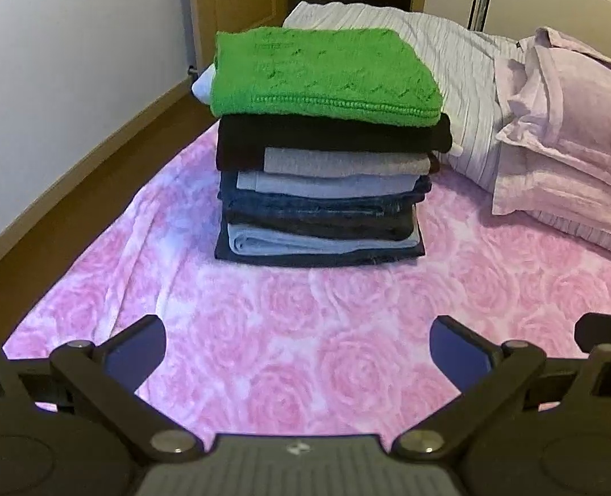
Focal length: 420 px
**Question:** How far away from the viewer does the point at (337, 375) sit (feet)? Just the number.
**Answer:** 1.8

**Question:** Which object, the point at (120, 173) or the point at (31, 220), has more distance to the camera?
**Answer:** point at (120, 173)

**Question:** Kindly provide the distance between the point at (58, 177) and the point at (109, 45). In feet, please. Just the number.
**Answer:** 1.8

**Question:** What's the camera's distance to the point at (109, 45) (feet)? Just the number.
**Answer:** 4.4

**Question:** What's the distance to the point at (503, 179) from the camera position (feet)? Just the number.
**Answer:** 2.3

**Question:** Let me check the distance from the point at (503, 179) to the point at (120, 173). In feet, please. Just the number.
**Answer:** 4.7

